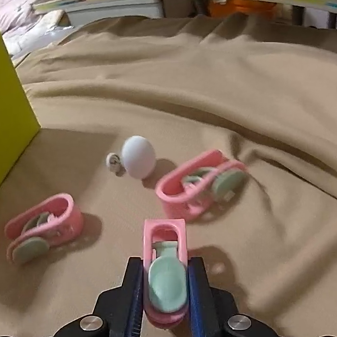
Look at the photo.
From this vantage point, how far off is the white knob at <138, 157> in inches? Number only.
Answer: 6.7
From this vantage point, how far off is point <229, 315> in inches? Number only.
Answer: 3.2
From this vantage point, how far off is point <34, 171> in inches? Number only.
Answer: 8.0
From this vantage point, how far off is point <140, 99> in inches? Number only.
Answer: 9.3
